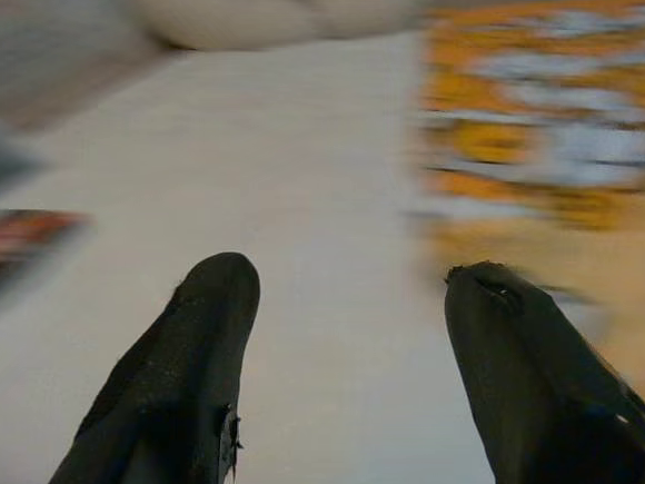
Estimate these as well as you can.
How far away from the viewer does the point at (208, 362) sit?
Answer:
6.6 cm
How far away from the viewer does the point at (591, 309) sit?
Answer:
27.5 cm
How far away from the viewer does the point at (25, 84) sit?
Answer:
87.1 cm
